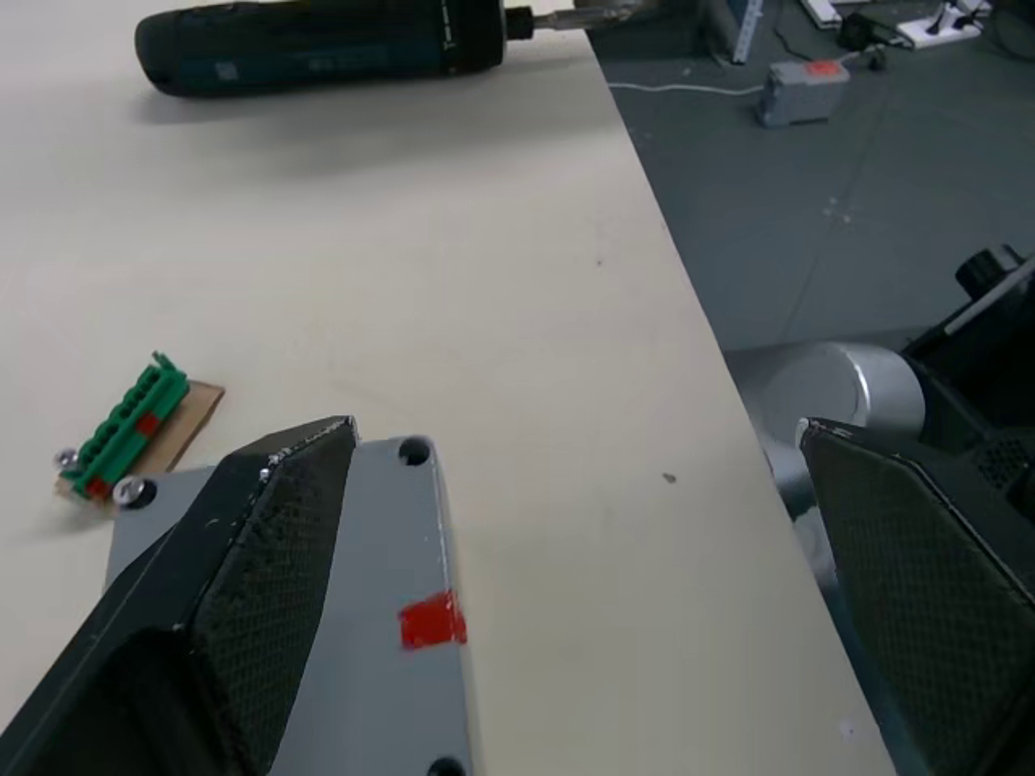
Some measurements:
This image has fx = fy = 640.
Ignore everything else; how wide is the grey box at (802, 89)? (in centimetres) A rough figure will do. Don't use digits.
twelve centimetres
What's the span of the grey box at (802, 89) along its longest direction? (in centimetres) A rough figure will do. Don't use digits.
eighteen centimetres
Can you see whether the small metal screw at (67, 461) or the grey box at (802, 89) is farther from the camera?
the grey box
